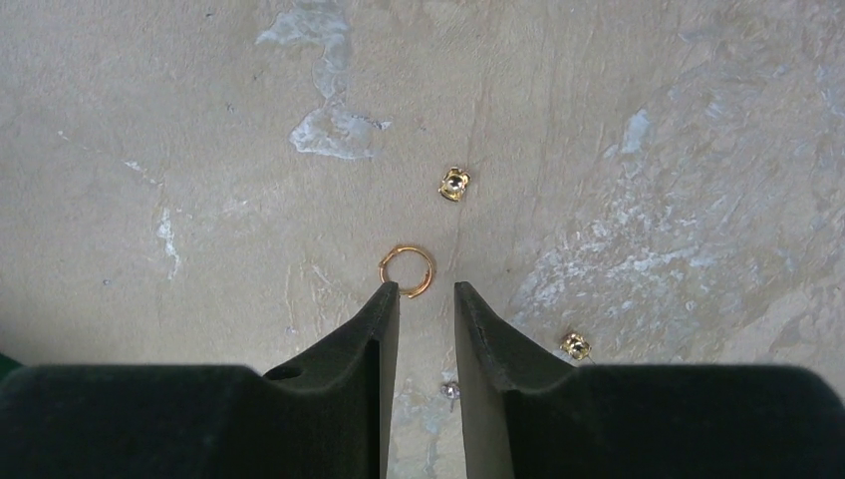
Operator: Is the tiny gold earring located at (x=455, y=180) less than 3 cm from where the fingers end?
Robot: no
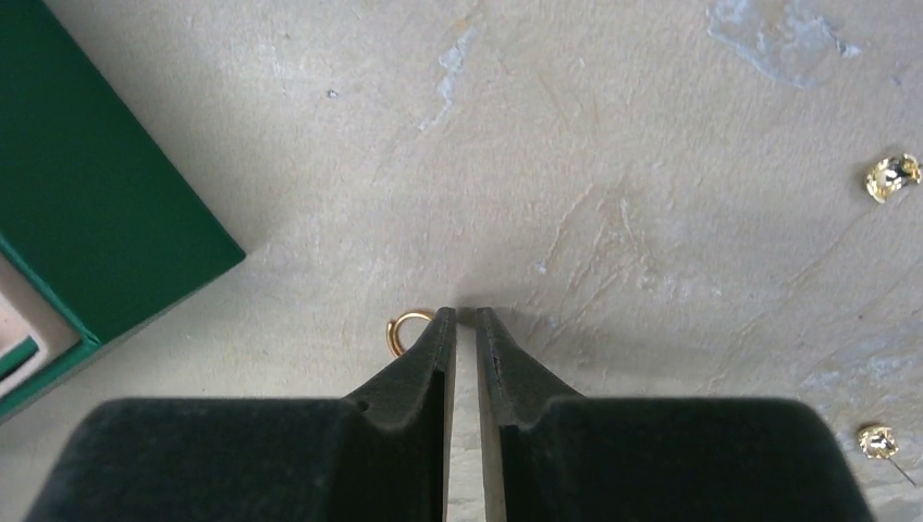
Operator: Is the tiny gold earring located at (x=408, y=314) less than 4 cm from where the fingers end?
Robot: yes
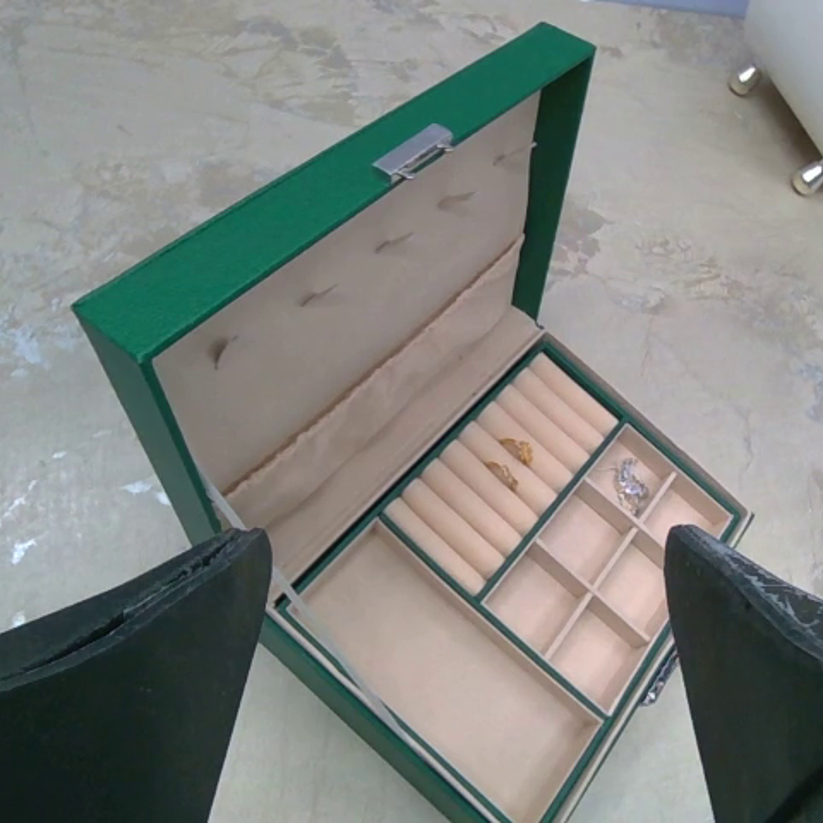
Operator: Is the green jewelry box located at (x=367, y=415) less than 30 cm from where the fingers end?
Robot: yes
